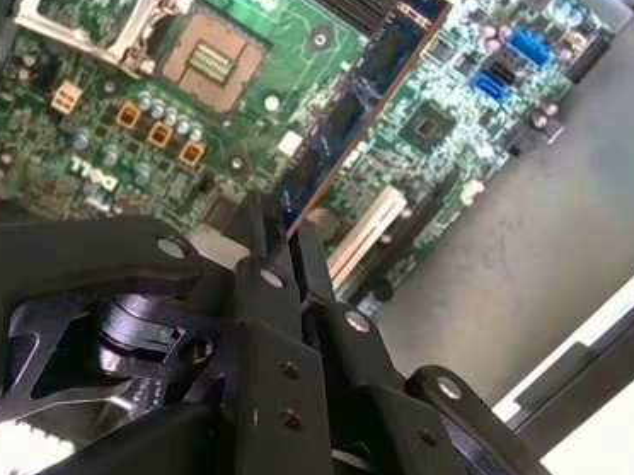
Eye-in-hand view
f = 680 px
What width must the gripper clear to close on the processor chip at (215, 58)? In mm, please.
38 mm
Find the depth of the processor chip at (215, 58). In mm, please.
328 mm
